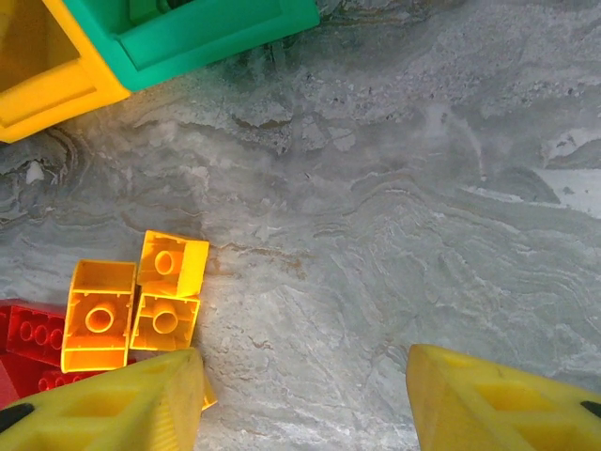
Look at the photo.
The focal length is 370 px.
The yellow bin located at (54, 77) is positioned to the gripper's left.
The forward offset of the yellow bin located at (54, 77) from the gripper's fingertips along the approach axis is 17 centimetres.
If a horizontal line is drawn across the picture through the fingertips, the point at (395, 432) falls below it.
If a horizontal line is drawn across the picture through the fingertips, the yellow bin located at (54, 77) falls above it.
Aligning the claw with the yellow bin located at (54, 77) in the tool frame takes 15 centimetres left and 6 centimetres up.
